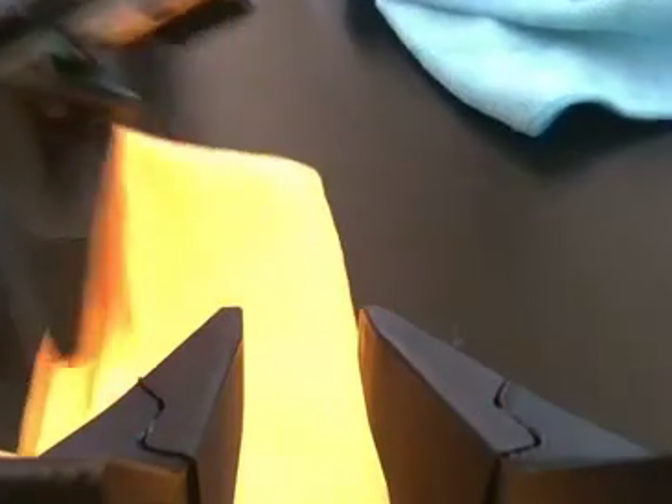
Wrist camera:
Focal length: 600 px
Lateral shift needed to align the end effector with the soft orange microfiber cloth located at 214,227? left by 2.3 cm
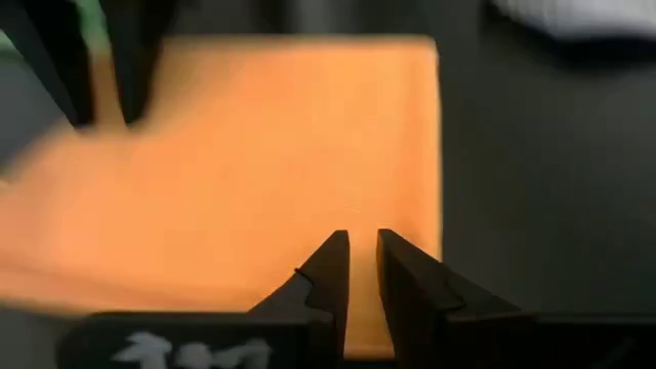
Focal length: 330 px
Lateral shift needed to align the end effector with the orange cloth located at 167,216? left by 8.1 cm
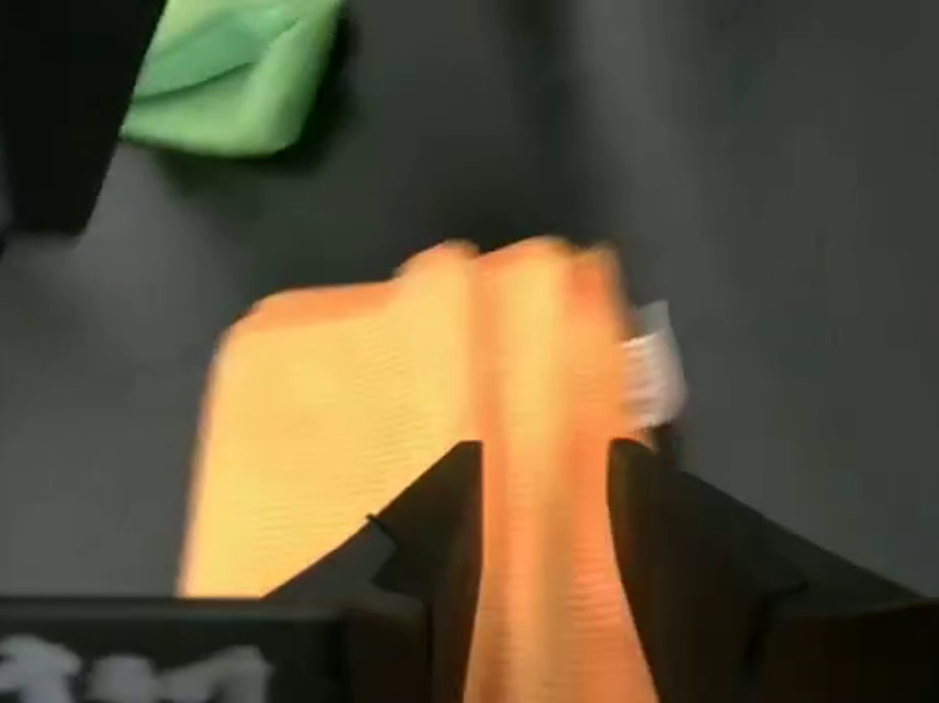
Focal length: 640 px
Lateral shift needed to align the end effector with the cloth located at 236,52? left by 10.9 cm
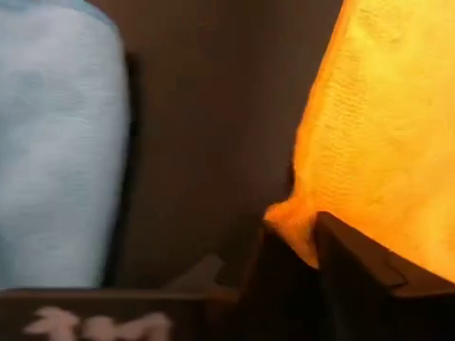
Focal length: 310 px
Lateral shift needed to align the end effector with the soft orange microfiber cloth located at 427,159? right by 5.3 cm
